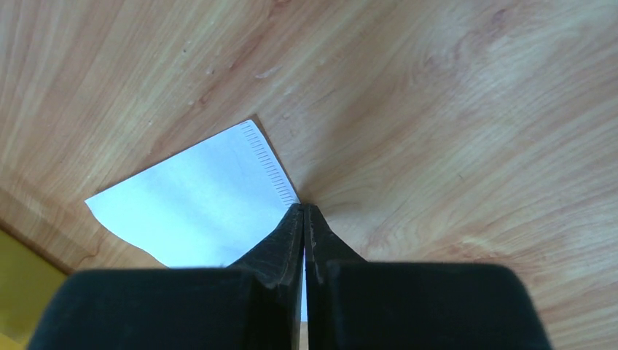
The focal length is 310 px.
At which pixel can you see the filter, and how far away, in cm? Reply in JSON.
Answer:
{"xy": [197, 197], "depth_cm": 16.1}

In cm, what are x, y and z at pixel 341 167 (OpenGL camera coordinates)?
(1.5, 0.3, -13.5)

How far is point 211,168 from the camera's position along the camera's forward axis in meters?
0.15

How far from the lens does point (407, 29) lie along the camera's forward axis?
10.4cm

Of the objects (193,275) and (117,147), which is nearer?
(193,275)

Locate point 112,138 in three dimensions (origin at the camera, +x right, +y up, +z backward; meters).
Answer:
(-0.097, 0.017, -0.156)

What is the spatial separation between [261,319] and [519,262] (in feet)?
0.47

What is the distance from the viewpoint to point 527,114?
0.356ft

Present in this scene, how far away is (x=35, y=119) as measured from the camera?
0.16m

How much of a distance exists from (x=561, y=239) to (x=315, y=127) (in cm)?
11.2

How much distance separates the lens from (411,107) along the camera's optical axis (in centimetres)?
11.6

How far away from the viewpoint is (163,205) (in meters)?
0.17

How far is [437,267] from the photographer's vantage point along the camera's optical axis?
1.33 inches

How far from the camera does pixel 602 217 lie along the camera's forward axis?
120 millimetres

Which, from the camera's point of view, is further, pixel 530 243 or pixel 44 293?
pixel 44 293

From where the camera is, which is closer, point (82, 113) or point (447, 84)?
point (447, 84)

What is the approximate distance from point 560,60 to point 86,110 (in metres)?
0.20

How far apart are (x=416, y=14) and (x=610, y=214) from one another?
10.7 cm
